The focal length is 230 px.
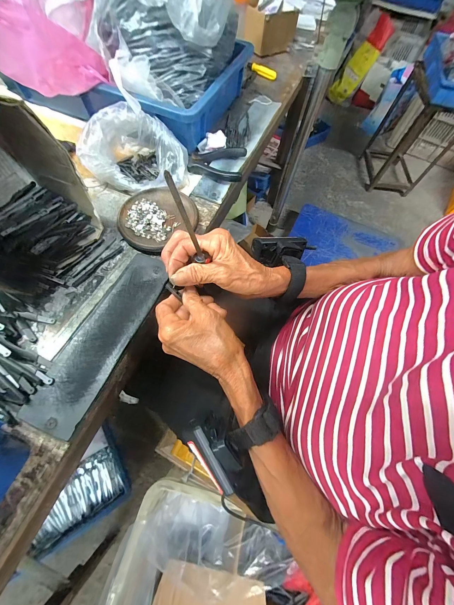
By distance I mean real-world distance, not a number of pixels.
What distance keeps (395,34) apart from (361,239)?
1.612 meters

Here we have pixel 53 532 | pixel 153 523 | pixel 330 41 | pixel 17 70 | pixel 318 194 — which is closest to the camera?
pixel 17 70

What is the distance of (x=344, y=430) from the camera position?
0.639 ft

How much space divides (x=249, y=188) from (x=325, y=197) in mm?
475

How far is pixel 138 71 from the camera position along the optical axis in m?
0.349

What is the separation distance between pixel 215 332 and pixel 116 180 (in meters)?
0.302

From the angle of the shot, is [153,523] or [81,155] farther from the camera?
[153,523]

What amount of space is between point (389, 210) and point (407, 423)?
4.943 feet

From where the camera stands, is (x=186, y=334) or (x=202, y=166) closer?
(x=186, y=334)

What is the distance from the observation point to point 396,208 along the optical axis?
51.45 inches

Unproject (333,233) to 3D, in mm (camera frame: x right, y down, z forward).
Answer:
(495, -321, 1071)

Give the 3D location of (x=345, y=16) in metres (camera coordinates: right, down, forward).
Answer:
(0.256, -0.617, 0.499)

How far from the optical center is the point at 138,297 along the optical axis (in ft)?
0.929

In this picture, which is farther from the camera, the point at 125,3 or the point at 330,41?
the point at 330,41

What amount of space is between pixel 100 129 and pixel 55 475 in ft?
1.389

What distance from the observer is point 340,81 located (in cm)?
164.3

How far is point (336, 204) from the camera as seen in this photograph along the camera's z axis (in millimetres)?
1322

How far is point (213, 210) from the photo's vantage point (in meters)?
0.370

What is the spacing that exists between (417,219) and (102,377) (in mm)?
1618

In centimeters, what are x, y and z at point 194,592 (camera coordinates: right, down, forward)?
(-6.7, 59.8, 47.7)

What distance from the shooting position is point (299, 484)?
209 mm

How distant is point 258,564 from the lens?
0.533 meters

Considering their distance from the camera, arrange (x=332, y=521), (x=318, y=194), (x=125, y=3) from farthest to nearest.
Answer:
(x=318, y=194)
(x=125, y=3)
(x=332, y=521)
